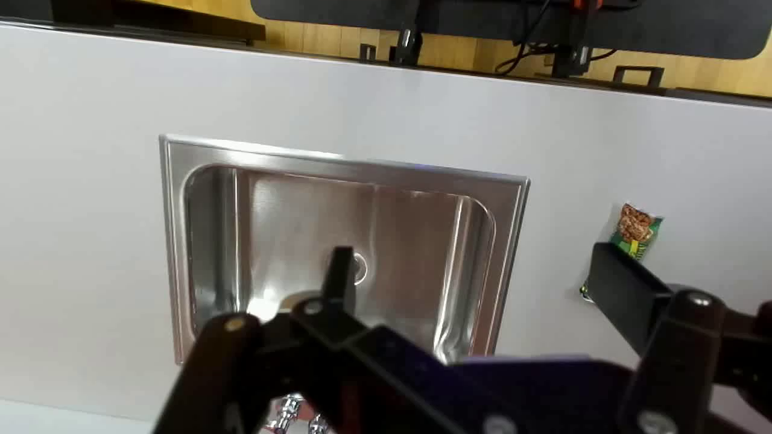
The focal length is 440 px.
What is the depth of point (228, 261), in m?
0.71
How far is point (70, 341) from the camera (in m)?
0.71
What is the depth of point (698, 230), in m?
0.55
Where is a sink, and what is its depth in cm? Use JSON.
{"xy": [338, 169], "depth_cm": 56.9}
